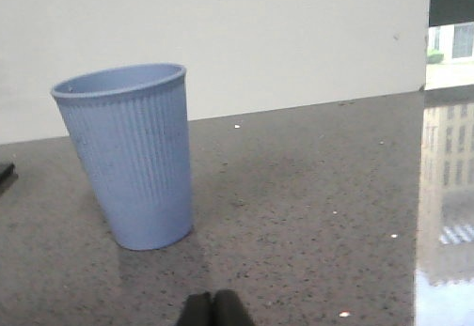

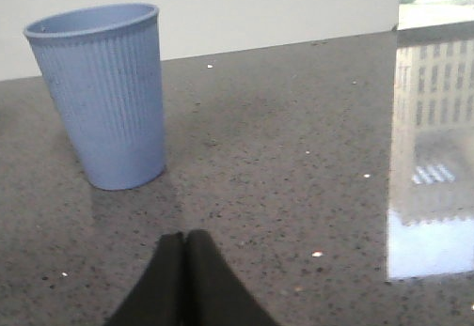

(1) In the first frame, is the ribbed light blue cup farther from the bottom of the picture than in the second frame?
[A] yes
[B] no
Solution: B
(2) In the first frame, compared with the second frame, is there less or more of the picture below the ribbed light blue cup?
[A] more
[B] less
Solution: B
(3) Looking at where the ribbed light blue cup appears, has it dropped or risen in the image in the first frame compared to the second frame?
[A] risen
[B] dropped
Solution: B
